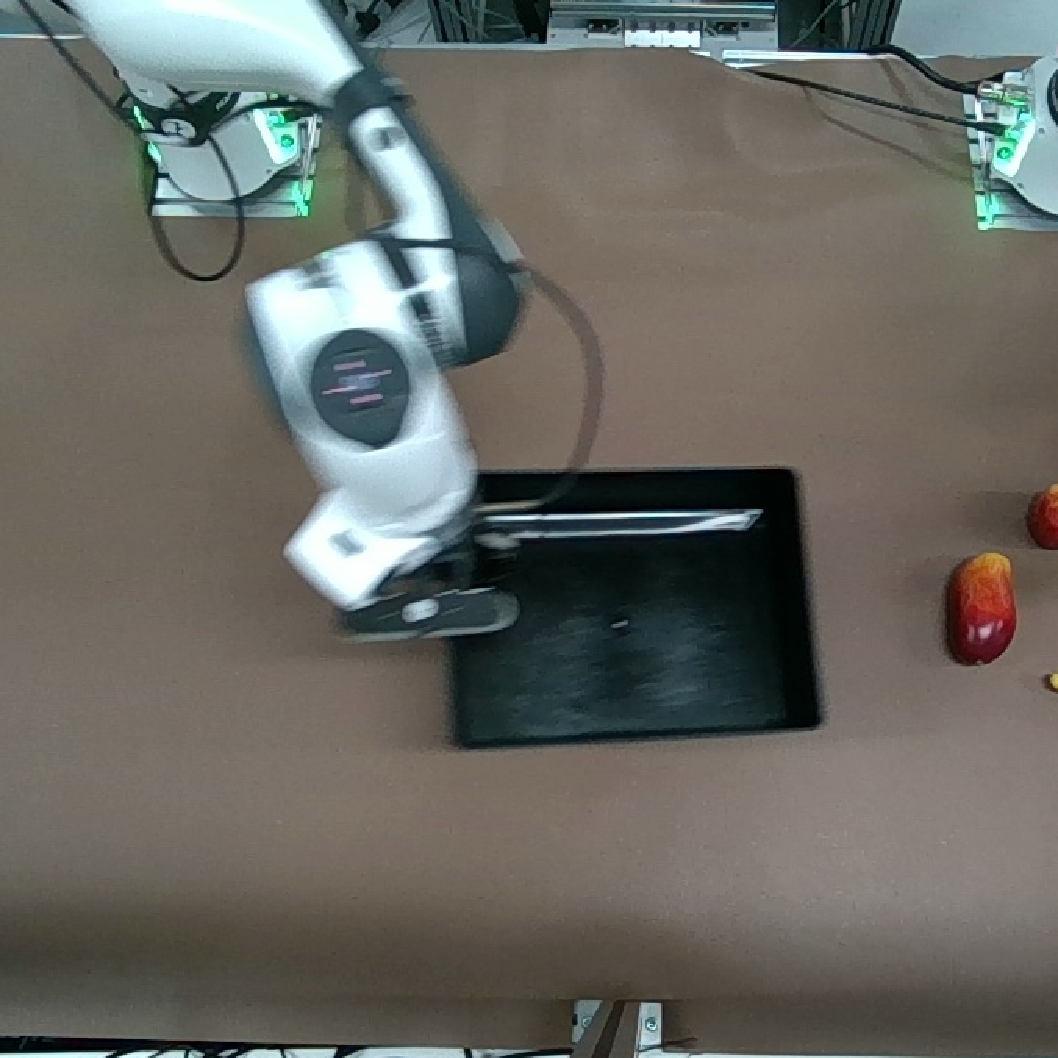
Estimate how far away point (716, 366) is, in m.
1.191
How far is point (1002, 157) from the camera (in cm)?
125.9
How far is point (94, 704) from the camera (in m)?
1.062
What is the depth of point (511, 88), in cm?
130.9
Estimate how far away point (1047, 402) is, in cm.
117.5
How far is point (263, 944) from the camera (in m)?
0.986
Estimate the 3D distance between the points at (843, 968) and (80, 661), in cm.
84.2
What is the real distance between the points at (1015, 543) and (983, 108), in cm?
58.8
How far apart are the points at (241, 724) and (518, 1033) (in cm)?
41.8
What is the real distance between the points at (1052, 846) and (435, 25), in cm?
198.9
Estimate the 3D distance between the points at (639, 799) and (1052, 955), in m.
0.424
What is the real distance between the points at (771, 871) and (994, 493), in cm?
48.5
